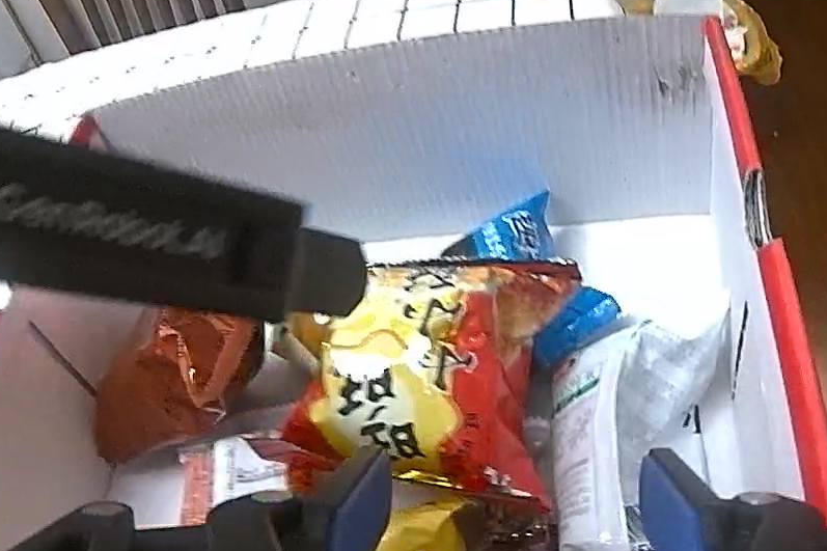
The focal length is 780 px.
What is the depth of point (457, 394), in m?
0.221
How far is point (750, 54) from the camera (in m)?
1.116
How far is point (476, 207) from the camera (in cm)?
33.8
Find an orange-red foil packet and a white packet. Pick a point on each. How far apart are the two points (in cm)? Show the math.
Orange-red foil packet: at (426, 366), depth: about 22.4 cm
White packet: at (623, 390), depth: about 24.1 cm
Gap in the image plane: about 6.0 cm
Depth gap = 24.1 - 22.4 = 1.7 cm
Straight-line distance = sqrt(gap in the image plane^2 + depth gap^2) = sqrt(6.0^2 + 1.7^2) = 6.2 cm
